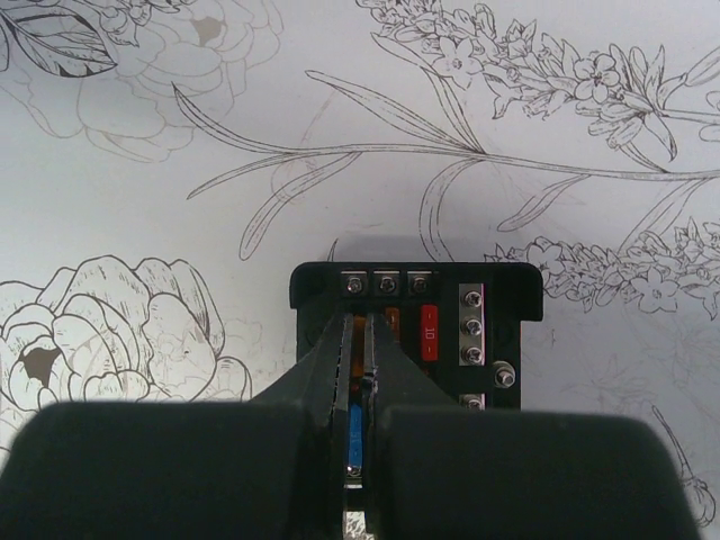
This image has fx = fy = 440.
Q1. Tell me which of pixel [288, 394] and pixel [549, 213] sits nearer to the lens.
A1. pixel [288, 394]

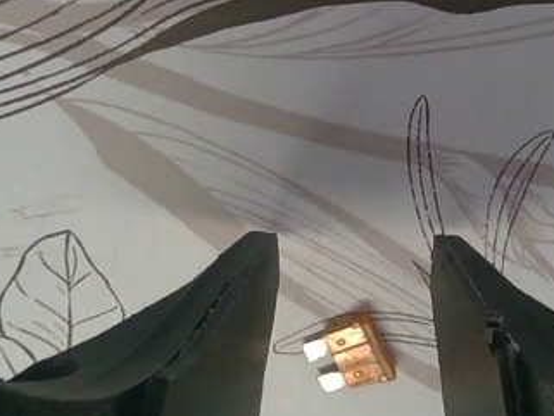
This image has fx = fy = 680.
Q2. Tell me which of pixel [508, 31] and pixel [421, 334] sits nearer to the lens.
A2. pixel [508, 31]

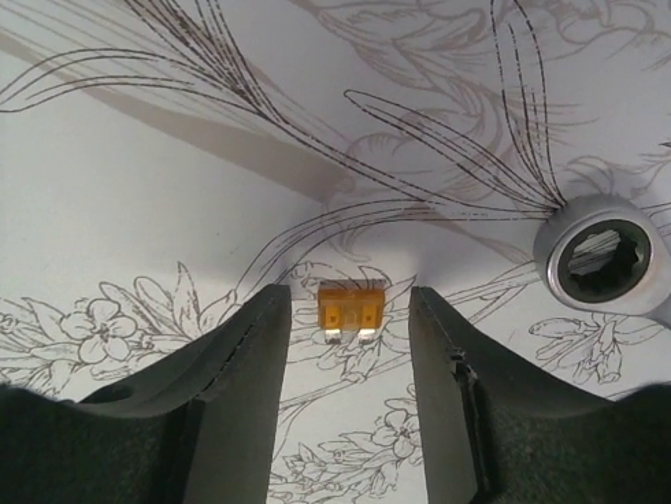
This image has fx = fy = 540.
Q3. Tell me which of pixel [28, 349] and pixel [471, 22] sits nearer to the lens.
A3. pixel [471, 22]

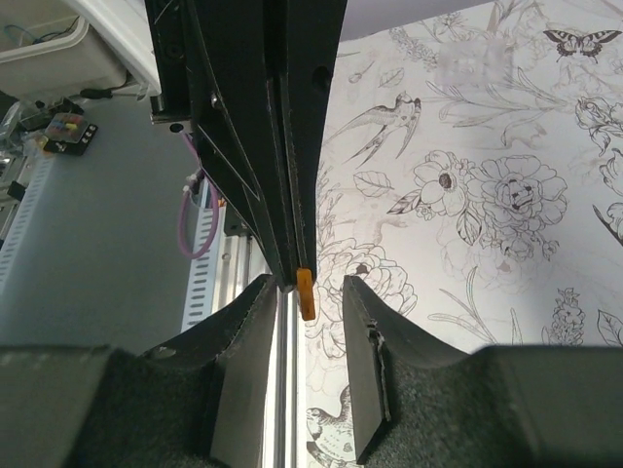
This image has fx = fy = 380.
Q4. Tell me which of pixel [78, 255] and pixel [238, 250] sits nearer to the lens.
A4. pixel [238, 250]

